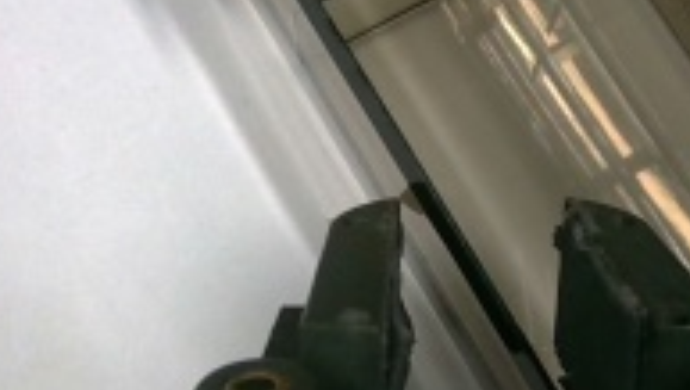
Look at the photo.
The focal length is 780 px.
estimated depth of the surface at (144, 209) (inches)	4.9
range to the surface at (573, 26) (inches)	4.6
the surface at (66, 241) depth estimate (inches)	4.8
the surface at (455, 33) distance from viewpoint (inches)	4.5
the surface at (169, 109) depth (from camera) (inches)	5.1
